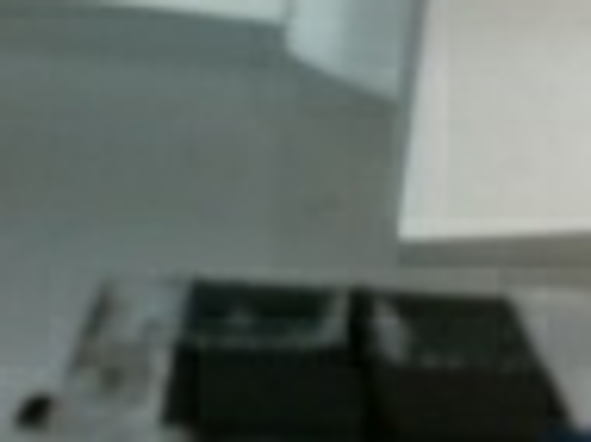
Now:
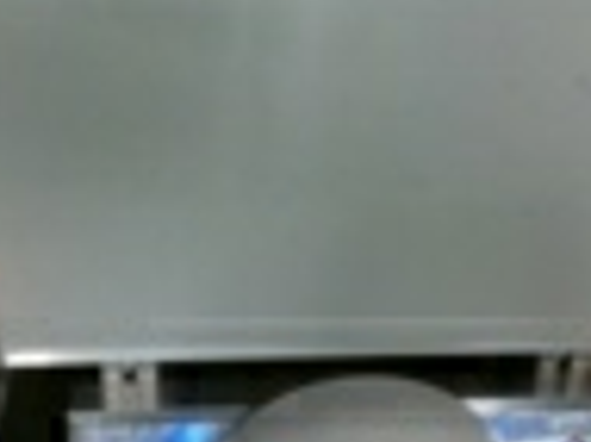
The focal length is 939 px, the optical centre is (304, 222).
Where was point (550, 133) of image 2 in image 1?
out of view
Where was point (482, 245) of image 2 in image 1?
out of view
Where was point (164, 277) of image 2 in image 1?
out of view
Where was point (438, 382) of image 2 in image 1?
out of view
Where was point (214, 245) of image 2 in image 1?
out of view
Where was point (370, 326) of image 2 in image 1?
out of view
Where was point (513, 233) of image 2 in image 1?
out of view
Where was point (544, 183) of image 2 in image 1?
out of view
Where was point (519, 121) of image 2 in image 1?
out of view
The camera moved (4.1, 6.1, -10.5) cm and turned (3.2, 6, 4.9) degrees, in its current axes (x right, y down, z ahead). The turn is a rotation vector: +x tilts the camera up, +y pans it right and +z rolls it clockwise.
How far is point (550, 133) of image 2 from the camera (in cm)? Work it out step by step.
Match in image 1: out of view, so can't triangulate
Depth by eye ≈ 25.3 cm
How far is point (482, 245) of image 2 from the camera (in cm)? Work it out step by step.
Match in image 1: out of view, so can't triangulate
Depth by eye ≈ 26.6 cm
